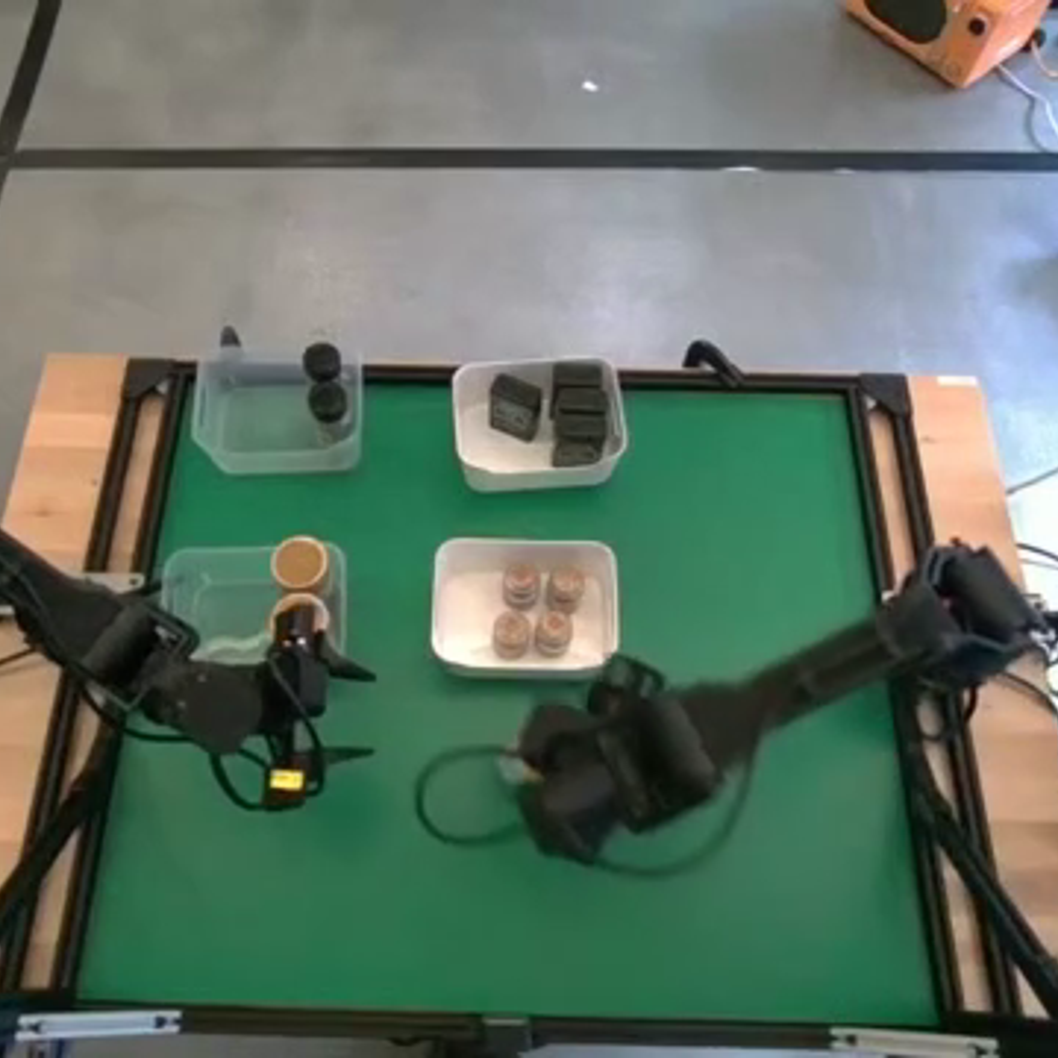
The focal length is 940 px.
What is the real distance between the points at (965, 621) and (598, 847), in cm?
34.4
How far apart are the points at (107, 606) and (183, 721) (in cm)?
12.0
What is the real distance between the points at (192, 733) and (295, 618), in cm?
17.2
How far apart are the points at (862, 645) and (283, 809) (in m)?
0.480
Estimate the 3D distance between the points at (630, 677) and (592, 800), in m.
0.173
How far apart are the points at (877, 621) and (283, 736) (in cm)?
49.8
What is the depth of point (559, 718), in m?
0.780
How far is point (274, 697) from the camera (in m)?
0.780
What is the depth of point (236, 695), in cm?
71.4
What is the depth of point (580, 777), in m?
0.690
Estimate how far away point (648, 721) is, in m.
0.655
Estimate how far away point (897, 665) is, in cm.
63.2
